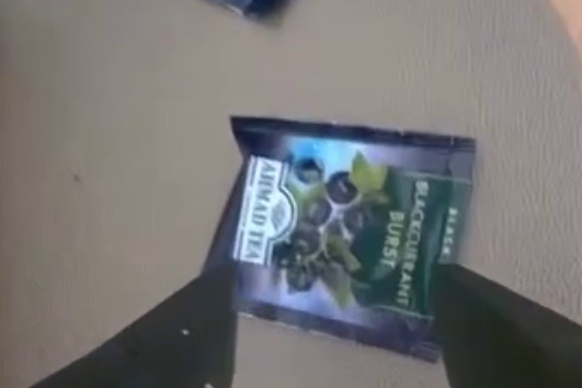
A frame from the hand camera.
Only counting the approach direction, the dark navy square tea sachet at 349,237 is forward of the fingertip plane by six centimetres.
